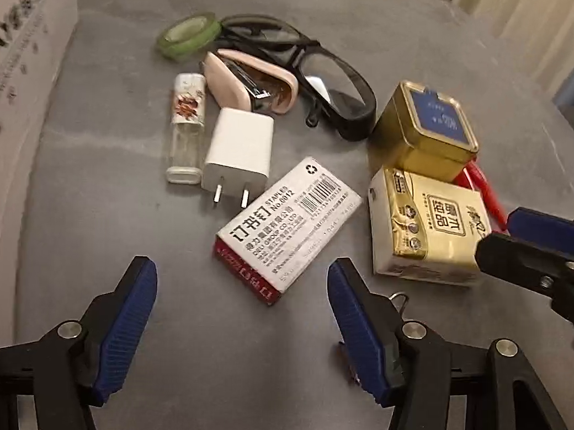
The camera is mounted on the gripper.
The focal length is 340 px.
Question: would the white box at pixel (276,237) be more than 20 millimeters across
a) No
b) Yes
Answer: b

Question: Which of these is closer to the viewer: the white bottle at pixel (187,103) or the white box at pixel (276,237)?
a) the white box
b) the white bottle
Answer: a

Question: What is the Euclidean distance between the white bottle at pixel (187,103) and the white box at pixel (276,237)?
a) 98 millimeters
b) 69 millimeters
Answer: a

